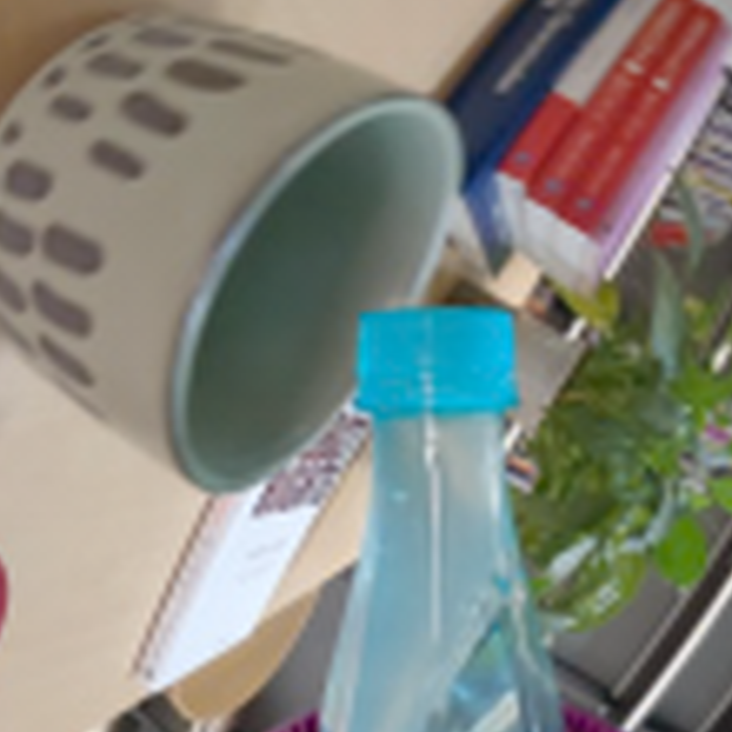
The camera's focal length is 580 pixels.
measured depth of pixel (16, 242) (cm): 9.5
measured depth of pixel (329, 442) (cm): 40.7
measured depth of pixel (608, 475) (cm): 41.4
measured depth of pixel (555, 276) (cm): 42.1
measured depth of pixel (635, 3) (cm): 28.7
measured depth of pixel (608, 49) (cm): 28.9
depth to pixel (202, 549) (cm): 32.9
